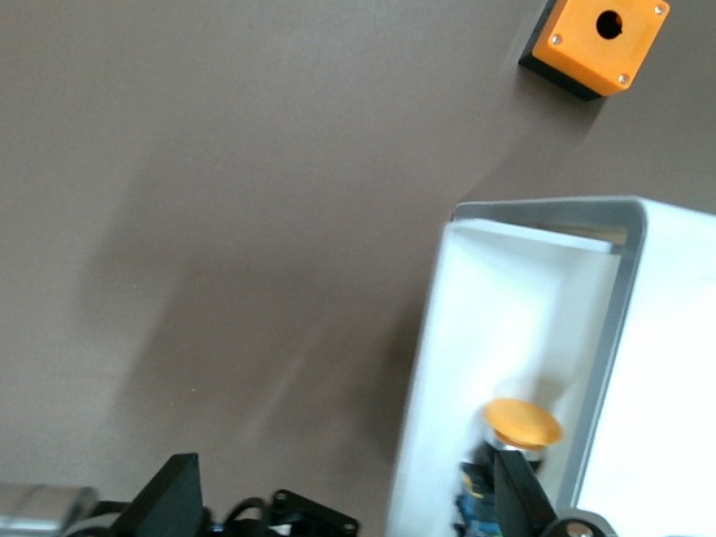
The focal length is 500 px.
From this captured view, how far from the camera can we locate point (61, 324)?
457 millimetres

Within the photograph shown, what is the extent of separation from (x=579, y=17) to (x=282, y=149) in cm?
26.0

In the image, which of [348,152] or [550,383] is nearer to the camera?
[550,383]

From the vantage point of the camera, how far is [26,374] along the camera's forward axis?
0.462 metres

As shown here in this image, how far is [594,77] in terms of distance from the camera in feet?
1.283

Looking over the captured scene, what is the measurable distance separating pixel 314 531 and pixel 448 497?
0.075m

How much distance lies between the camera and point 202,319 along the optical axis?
1.518ft

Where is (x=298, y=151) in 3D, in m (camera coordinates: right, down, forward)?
(-0.051, -0.103, 0.444)

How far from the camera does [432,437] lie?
0.823 feet

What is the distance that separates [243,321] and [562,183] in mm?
321

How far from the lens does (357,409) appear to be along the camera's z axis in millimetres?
484

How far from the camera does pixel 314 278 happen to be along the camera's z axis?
1.516 ft

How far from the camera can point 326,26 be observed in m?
0.429

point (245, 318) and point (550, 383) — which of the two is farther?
point (245, 318)

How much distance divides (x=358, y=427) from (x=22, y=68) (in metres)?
0.426

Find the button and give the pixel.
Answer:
[520,441]

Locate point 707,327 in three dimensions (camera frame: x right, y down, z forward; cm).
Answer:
(13.9, 2.3, 19.1)

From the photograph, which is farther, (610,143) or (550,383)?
(610,143)
